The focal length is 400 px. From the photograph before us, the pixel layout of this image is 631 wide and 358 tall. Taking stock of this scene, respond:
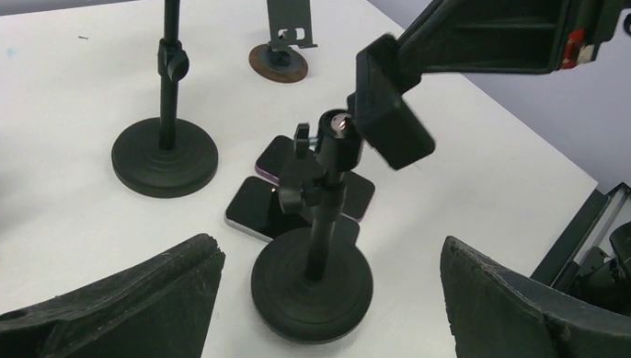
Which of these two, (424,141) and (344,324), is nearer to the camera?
(424,141)

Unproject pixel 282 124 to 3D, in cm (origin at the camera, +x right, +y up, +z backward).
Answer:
(-4.4, 7.4, -56.0)

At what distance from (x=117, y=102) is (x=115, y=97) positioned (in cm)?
1.1

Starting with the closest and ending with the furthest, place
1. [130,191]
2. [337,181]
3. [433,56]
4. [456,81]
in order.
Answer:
[433,56], [337,181], [130,191], [456,81]

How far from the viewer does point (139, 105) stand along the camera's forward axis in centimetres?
51.5

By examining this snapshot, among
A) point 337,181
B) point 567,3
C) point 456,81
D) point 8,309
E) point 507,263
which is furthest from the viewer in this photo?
point 456,81

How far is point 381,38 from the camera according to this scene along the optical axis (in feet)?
0.73

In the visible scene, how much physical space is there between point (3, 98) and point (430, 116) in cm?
57.8

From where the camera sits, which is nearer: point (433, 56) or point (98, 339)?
point (98, 339)

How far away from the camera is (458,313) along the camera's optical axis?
0.12m

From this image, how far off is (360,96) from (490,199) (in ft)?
1.46

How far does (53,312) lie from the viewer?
3.03 inches

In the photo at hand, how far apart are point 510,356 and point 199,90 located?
1.779ft

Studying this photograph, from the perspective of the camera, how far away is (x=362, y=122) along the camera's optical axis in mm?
189

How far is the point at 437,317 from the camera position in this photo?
424mm

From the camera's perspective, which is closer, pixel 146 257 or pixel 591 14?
pixel 591 14

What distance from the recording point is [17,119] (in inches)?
17.98

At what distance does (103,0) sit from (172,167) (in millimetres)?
372

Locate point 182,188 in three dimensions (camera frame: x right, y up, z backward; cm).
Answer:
(-14.3, -1.0, -44.0)

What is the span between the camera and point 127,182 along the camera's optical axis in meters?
0.43

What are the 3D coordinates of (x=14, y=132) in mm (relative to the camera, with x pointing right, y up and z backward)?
(-319, 48, -444)

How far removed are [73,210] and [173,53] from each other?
0.609ft

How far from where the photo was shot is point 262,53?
0.64 m
